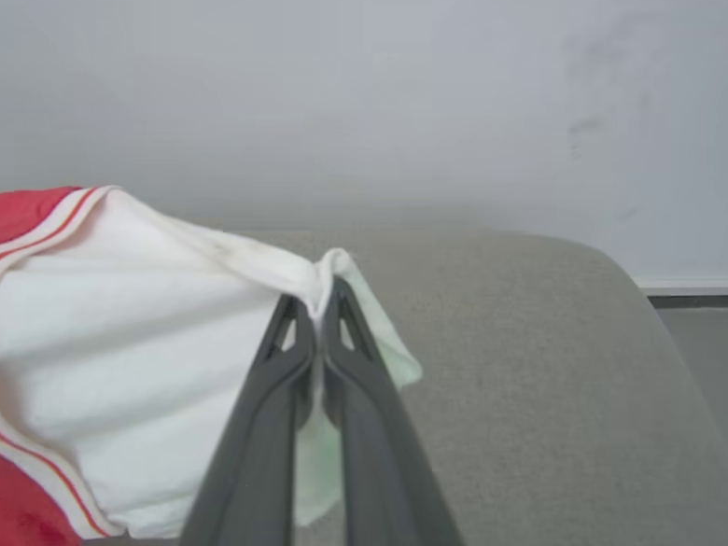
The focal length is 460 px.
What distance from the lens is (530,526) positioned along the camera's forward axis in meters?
0.275

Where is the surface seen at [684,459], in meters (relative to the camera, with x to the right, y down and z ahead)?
(0.207, 0.121, 0.315)

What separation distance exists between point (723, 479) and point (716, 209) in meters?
0.515

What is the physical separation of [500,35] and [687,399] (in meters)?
0.361

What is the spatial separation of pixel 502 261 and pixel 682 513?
0.207m

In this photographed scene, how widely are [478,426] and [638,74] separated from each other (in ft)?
1.433

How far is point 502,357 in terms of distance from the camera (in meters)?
0.341

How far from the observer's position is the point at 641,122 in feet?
1.855

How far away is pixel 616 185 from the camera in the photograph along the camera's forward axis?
2.103ft

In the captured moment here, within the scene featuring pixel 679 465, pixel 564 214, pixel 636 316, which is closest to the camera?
pixel 679 465

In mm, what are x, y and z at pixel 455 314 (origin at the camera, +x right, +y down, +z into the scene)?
(68, 31, 360)

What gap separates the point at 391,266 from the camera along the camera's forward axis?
38.6cm

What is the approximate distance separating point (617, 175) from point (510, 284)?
34.8 centimetres

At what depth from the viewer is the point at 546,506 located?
0.282m

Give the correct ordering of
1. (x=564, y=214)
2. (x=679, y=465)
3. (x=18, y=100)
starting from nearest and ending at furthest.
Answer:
1. (x=679, y=465)
2. (x=18, y=100)
3. (x=564, y=214)

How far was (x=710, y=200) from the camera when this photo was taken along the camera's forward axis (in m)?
0.678

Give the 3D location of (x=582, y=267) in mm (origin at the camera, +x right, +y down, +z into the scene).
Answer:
(187, -5, 415)

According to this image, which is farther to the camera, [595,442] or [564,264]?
[564,264]

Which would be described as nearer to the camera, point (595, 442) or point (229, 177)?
point (595, 442)

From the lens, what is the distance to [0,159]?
50.3 centimetres

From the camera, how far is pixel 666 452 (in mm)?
316

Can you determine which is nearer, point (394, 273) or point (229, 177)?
point (394, 273)

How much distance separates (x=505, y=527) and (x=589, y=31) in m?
0.460
